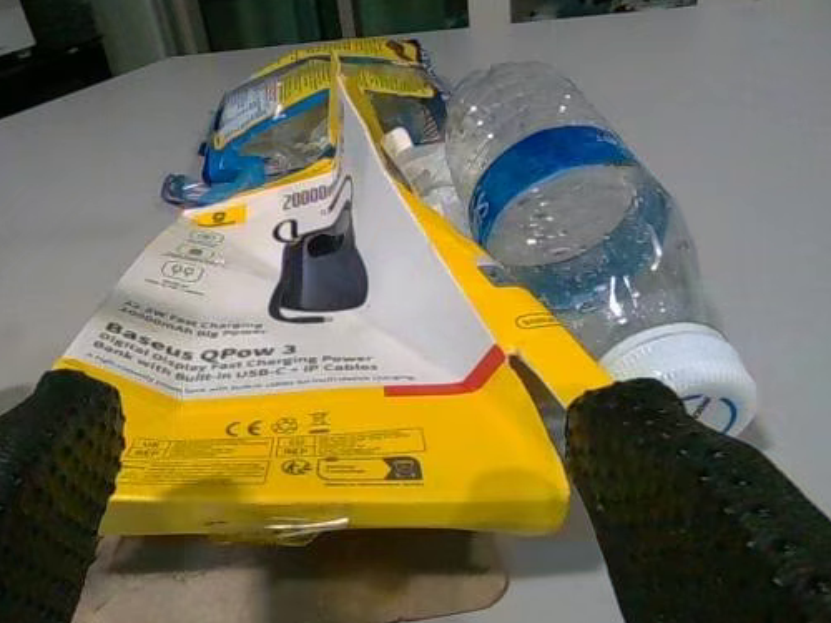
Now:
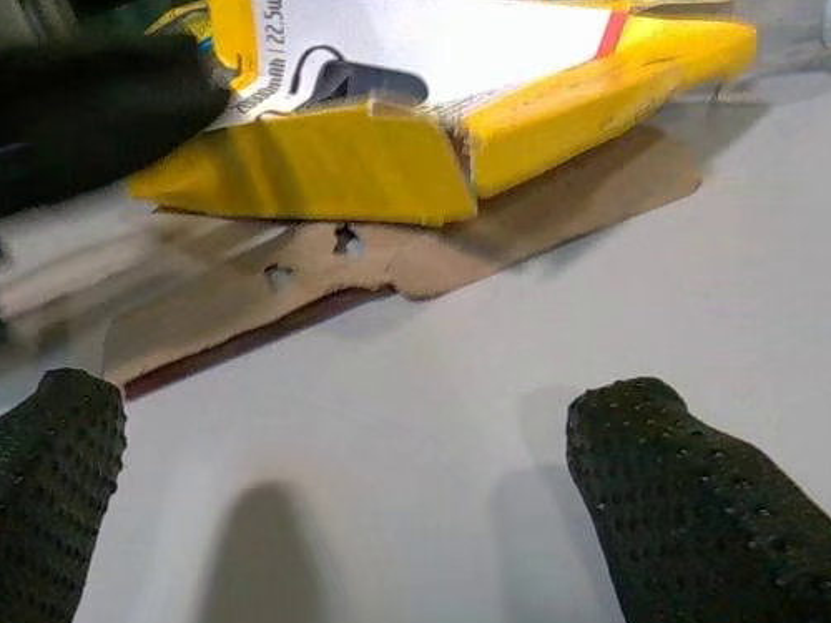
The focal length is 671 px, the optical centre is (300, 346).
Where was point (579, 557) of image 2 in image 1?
out of view
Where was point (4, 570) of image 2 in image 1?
on the gripper
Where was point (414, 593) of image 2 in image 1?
out of view
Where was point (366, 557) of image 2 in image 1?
out of view
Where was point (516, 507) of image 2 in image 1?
out of view
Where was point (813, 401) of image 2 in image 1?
out of view
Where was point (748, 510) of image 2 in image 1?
on the gripper
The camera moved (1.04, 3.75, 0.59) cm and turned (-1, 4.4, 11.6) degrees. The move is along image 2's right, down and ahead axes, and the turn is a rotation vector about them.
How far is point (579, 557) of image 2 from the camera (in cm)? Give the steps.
Same point in image 1: out of view, so can't triangulate
Estimated depth ≈ 8.4 cm
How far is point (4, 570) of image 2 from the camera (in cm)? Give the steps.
Same point in image 1: it moves with the camera, so can't triangulate
Estimated depth ≈ 6.3 cm
